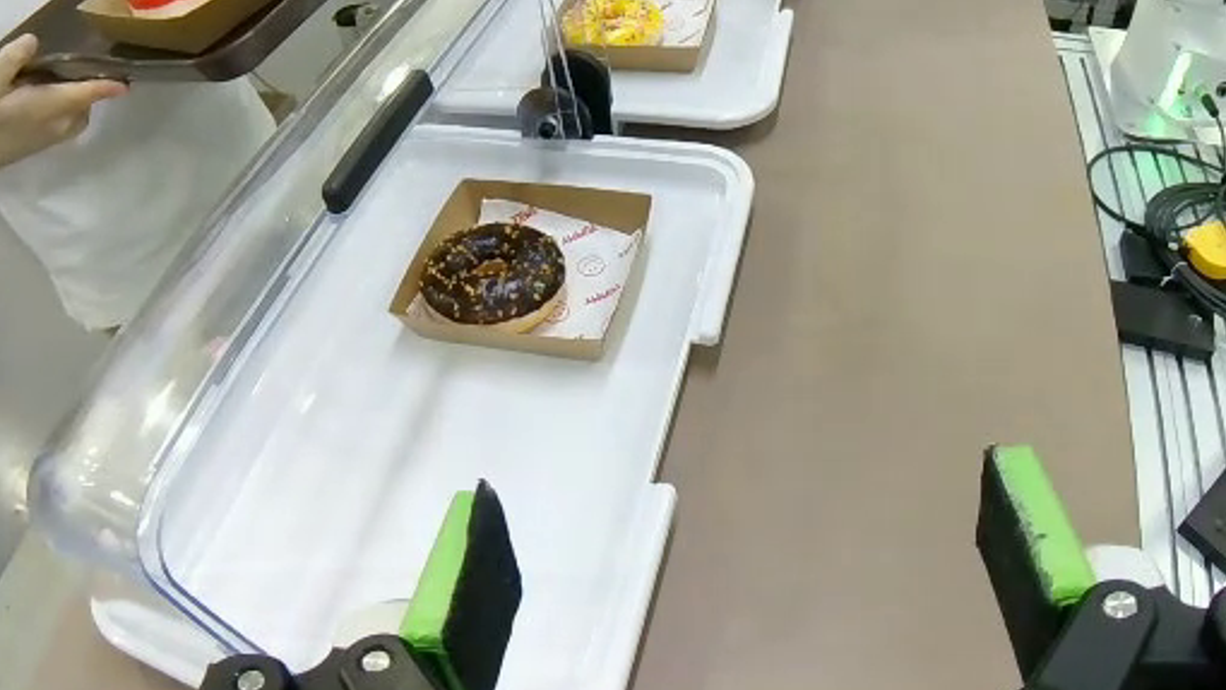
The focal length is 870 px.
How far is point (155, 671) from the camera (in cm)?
37.3
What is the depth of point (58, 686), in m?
0.359
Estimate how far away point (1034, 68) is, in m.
0.735
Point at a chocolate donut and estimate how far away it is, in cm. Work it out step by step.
Location: (494, 275)
Endpoints: (425, 265), (563, 284)
Apparent size = sqrt((563 - 425)^2 + (284 - 265)^2) = 139 px
Actual size: about 8.9 cm
Depth = focal length * actual size / apparent size = 870 * 8.9 / 139 = 55.7 cm
